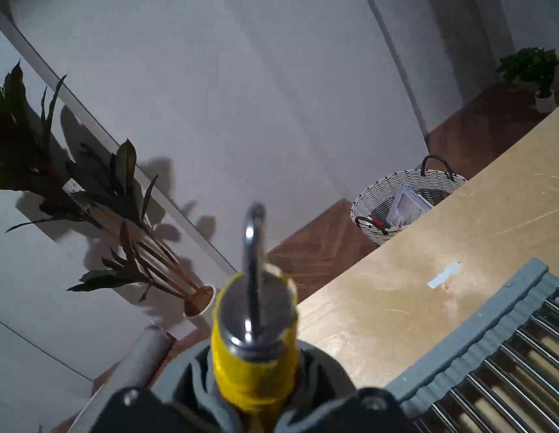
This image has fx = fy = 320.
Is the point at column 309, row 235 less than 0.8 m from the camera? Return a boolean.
false

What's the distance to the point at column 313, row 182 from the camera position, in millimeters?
1856 mm.

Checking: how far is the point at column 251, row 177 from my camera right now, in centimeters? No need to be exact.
Looks like 174 cm.

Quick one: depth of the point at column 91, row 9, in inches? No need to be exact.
Somewhere near 48 in.

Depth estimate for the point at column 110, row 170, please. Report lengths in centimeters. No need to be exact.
I'd estimate 129 cm.

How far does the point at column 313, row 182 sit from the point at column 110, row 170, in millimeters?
About 1066 mm apart.

